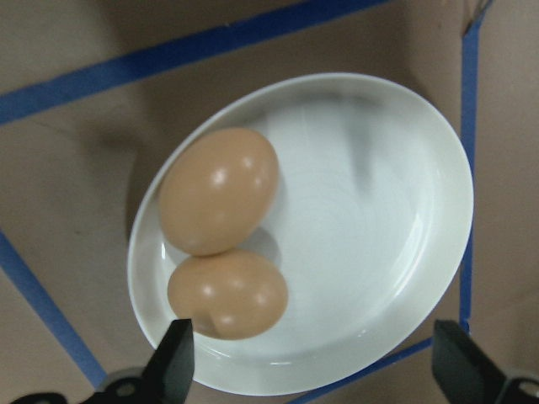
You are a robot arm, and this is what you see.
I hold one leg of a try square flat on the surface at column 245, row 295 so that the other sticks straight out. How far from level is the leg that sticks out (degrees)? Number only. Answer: 64
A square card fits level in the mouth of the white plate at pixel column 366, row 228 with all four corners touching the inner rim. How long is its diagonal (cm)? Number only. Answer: 17.9
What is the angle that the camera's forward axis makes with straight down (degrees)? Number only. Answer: 31
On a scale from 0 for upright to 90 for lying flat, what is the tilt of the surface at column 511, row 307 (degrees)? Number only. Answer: 90
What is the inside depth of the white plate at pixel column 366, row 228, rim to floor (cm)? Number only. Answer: 1.5
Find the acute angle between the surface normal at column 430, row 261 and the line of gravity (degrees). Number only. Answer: 24
